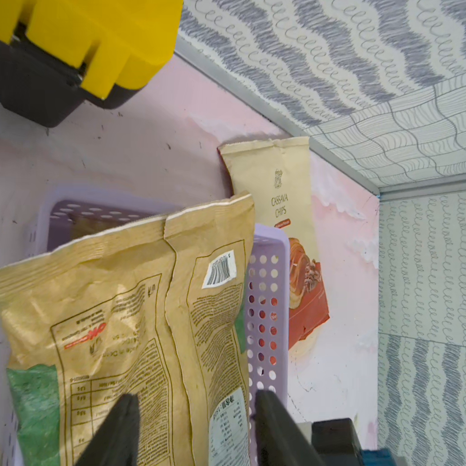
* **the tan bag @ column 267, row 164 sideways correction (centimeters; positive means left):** -9.9
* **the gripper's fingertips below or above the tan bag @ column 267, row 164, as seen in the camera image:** below
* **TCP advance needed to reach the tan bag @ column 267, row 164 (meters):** 0.363
